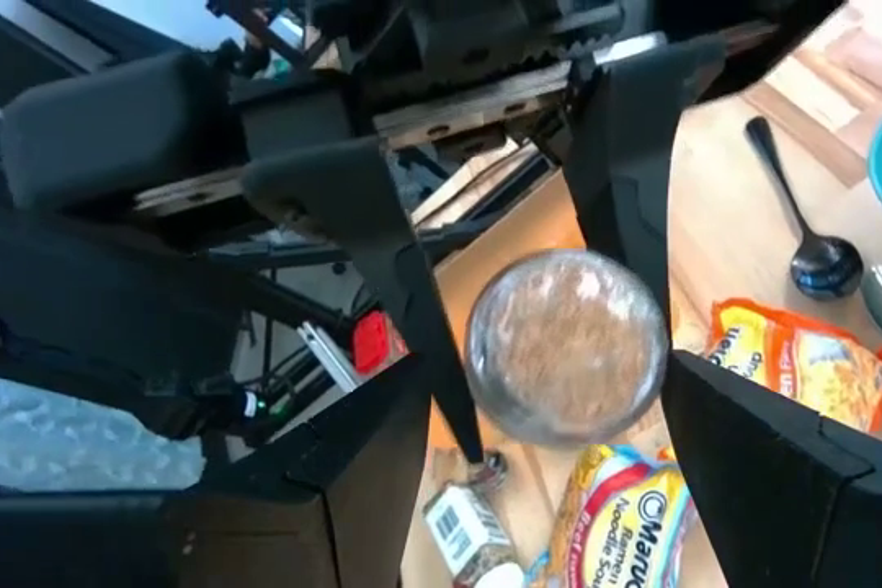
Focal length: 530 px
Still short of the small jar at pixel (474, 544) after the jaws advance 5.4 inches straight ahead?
yep

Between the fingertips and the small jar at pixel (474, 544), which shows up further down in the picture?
the small jar at pixel (474, 544)

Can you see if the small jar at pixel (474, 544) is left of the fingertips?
yep

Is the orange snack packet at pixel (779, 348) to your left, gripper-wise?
nope

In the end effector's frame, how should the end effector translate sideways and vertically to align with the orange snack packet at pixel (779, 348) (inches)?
right: 6.5 inches; down: 3.9 inches

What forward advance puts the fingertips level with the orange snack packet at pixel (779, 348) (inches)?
8.3 inches

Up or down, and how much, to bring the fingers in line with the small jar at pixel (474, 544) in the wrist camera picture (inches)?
down: 11.3 inches

